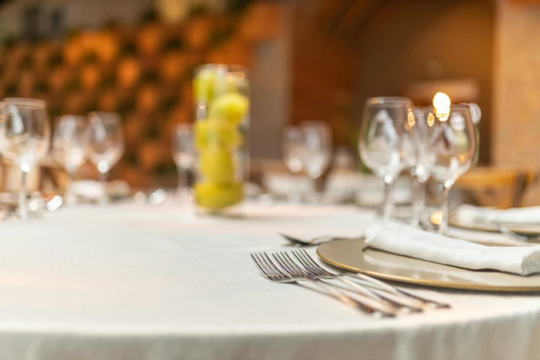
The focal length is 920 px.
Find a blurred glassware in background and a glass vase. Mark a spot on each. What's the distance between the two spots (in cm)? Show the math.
Blurred glassware in background: pixel (449, 148), depth ≈ 134.1 cm
Glass vase: pixel (221, 137), depth ≈ 171.0 cm
Offset in the image plane ≈ 35.4 cm
Depth offset = 171.0 - 134.1 = 36.9 cm
Total distance = sqrt(offset in the image plane^2 + depth offset^2) = sqrt(35.4^2 + 36.9^2) = 51.1 cm
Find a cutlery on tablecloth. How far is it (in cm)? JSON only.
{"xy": [370, 281], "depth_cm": 106.8}
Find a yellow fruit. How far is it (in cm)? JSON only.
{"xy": [218, 194], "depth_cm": 170.6}
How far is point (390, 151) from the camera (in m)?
1.52
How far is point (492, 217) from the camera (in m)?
1.53
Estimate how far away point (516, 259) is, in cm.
107.6
